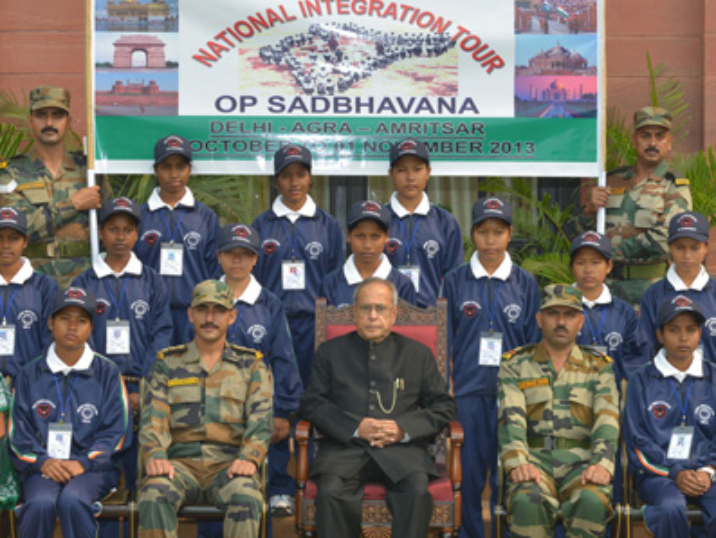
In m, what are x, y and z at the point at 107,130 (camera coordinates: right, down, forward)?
(-1.50, -0.83, 7.85)

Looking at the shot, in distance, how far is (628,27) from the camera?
28.7 feet

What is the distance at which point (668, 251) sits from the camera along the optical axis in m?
7.46

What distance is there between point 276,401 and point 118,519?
1085mm

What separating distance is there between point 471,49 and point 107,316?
9.17 feet

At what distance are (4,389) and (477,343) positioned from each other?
7.84 feet

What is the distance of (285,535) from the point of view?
693 centimetres

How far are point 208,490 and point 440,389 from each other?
120cm

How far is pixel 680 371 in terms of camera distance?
6.24 meters

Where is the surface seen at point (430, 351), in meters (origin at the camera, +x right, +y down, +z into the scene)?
(0.35, 0.40, 6.32)

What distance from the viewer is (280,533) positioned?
693cm

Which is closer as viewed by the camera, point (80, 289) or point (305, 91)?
point (80, 289)

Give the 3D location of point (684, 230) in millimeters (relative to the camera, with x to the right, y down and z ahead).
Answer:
(1694, -201, 6743)

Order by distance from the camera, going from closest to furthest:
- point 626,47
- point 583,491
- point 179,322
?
point 583,491, point 179,322, point 626,47

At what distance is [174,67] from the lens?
312 inches

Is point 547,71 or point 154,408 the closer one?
point 154,408

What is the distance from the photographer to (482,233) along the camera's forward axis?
6.86 meters

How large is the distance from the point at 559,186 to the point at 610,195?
1469 mm

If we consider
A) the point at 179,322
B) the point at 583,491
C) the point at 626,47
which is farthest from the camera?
the point at 626,47

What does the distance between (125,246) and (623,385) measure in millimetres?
2688

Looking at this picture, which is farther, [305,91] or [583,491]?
[305,91]

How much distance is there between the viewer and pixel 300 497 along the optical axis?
235 inches

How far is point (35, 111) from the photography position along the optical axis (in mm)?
7524
